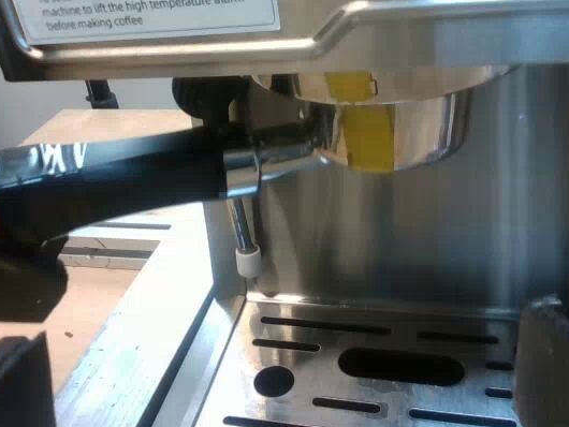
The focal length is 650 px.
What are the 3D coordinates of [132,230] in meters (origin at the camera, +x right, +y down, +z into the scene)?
(-0.112, 0.012, 0.484)

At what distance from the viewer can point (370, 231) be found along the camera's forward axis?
1.046 ft

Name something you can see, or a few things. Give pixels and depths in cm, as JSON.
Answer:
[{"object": "thin steam wand", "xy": [238, 221], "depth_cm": 32.4}, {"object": "espresso machine", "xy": [455, 216], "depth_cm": 30.3}, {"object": "holder", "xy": [391, 130], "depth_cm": 21.0}, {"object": "drip tray", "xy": [369, 398], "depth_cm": 28.8}]

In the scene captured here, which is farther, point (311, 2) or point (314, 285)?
point (314, 285)

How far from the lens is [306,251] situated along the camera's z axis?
0.335 metres

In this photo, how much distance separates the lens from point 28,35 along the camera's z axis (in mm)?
174

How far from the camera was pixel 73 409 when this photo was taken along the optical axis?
31.0 cm

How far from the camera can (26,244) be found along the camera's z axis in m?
0.207

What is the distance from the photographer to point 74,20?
0.168 m

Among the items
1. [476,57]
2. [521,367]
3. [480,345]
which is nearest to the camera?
[521,367]

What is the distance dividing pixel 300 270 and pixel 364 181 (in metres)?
0.066

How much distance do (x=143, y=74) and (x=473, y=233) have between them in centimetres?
18.8

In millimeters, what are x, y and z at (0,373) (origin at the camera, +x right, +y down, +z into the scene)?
(-37, 21, 85)

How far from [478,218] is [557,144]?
47mm

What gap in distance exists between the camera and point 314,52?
15.7 centimetres

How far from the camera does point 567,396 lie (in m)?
0.091

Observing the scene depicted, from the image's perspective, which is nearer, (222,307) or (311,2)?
(311,2)

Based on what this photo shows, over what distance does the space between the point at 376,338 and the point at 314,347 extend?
3.0cm
